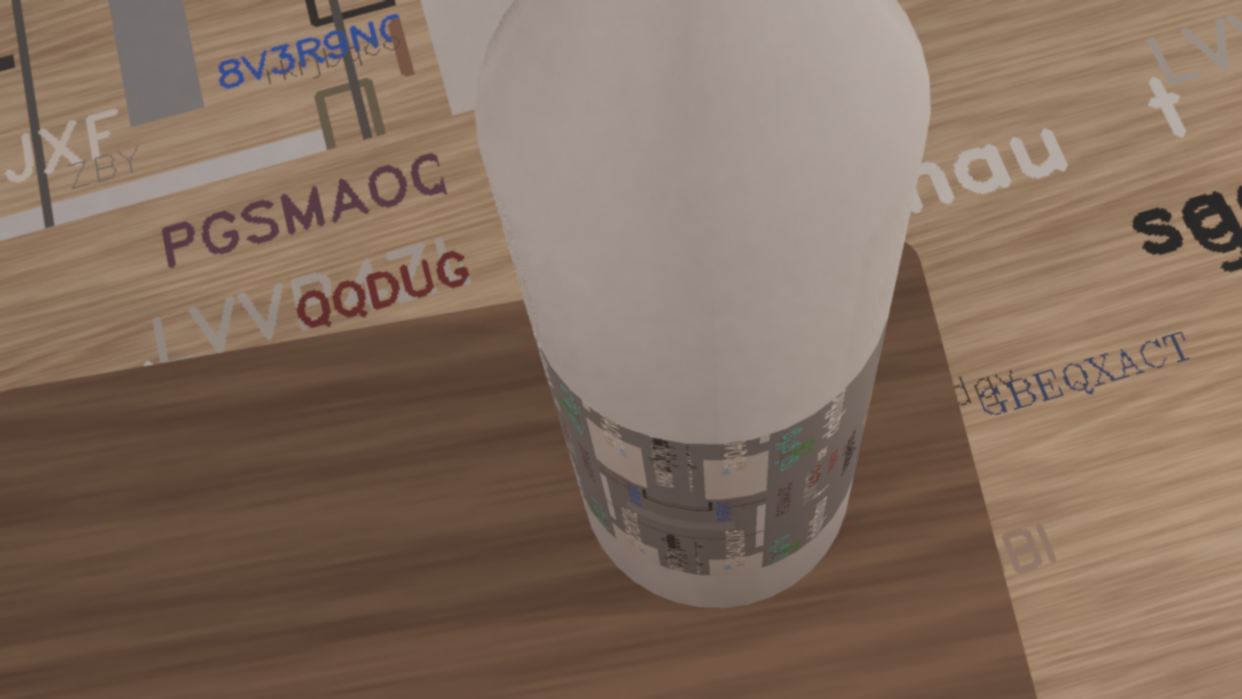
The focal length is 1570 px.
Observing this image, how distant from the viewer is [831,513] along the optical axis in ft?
1.507

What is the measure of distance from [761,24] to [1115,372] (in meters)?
0.309

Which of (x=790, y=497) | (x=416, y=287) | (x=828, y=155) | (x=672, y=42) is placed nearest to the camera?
(x=672, y=42)

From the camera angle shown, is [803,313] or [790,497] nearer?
[803,313]

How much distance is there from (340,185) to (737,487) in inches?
9.60

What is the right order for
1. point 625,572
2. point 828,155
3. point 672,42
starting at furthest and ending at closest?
point 625,572 > point 828,155 > point 672,42

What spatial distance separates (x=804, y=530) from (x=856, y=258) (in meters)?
0.169

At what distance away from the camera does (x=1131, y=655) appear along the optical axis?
0.485 m

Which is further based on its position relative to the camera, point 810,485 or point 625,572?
point 625,572

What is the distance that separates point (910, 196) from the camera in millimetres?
304

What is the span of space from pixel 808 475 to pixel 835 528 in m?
0.094

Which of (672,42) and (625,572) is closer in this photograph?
(672,42)

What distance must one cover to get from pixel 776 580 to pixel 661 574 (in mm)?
37

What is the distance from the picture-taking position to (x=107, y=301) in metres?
0.558

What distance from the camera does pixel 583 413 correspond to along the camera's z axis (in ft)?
1.223

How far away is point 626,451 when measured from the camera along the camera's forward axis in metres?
0.376

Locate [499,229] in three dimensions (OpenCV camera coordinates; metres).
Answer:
(-0.043, -0.043, 0.558)

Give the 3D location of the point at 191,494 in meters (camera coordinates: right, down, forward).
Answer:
(-0.144, 0.049, 0.526)

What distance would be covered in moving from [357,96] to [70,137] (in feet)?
0.356

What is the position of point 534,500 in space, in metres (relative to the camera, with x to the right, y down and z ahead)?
(-0.029, 0.050, 0.517)

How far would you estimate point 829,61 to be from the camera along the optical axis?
26.6 cm

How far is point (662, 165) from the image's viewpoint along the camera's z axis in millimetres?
268

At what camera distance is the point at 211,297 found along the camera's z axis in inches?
21.87
